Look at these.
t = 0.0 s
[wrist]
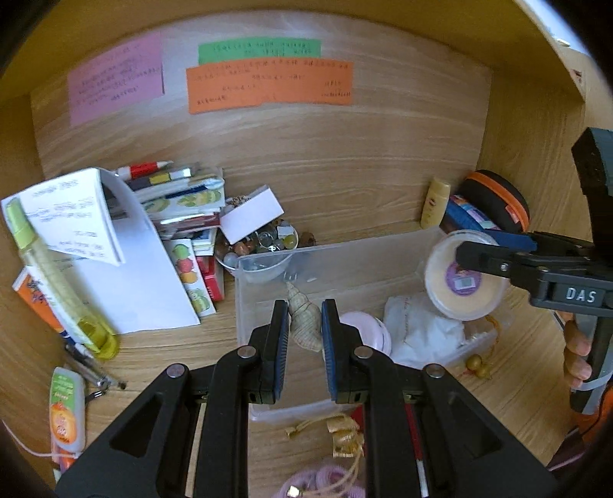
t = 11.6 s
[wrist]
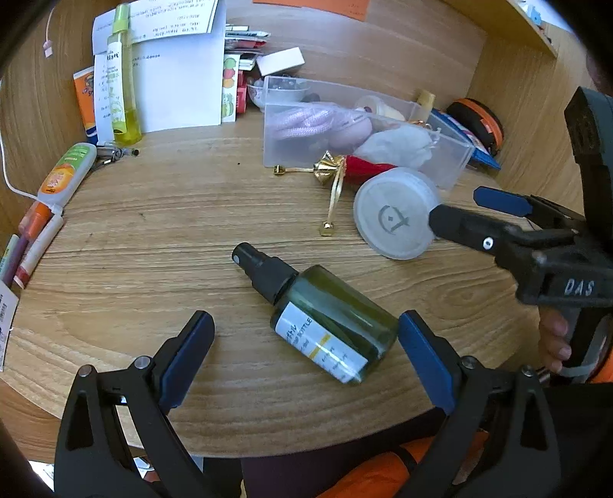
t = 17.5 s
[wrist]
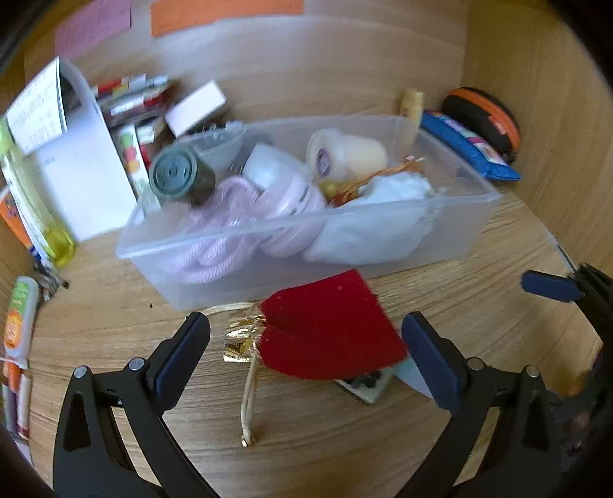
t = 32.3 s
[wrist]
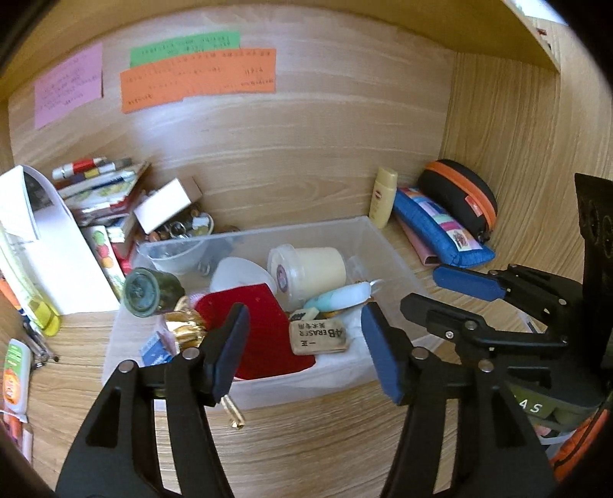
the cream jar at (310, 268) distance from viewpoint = 21.8 centimeters
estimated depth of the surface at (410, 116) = 32.5 centimeters
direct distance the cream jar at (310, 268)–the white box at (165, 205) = 17.7 centimeters
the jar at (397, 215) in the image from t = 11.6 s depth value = 15.1 centimeters
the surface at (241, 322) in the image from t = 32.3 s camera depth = 10.2 centimeters
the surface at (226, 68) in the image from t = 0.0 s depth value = 20.1 centimeters
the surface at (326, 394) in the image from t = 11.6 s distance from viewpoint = 10.6 centimeters
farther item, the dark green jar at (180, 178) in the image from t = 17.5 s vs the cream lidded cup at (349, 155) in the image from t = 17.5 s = The cream lidded cup
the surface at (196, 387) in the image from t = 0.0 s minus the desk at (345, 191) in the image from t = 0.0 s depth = -29.1 centimeters
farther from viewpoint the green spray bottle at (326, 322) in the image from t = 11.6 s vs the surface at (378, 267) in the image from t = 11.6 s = The surface at (378, 267) in the image from t = 11.6 s
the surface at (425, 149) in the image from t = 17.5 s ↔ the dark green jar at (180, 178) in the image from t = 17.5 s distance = 22.0 centimeters
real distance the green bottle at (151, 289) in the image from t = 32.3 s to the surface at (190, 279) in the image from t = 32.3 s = 10.4 centimeters
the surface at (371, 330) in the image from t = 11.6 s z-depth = 9.7 centimeters
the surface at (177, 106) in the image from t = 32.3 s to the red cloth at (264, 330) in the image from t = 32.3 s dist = 28.0 centimeters
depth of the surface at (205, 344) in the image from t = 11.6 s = 9.7 centimeters
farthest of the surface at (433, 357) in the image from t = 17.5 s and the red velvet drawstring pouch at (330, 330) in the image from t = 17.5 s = The red velvet drawstring pouch at (330, 330) in the image from t = 17.5 s
